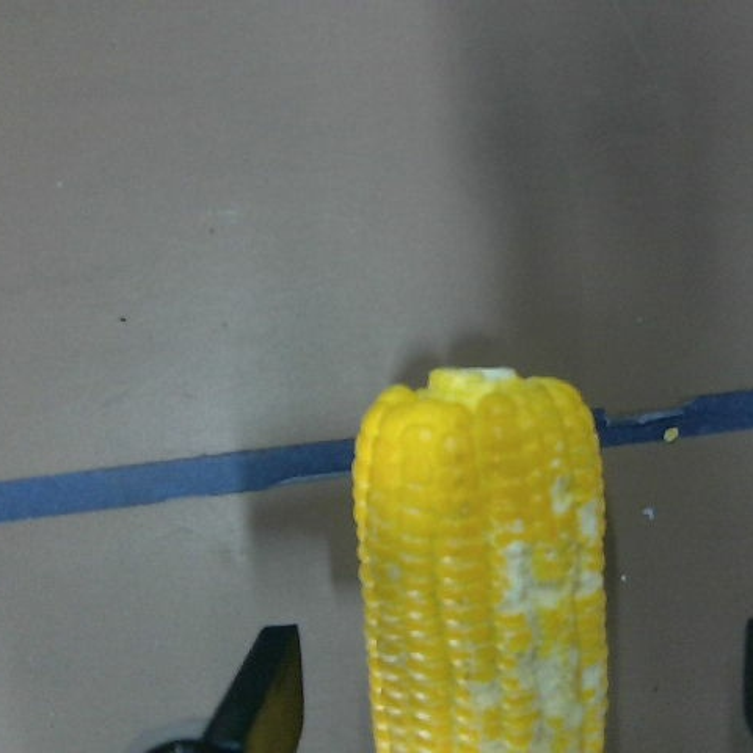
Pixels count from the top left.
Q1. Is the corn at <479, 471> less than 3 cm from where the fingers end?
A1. Nope.

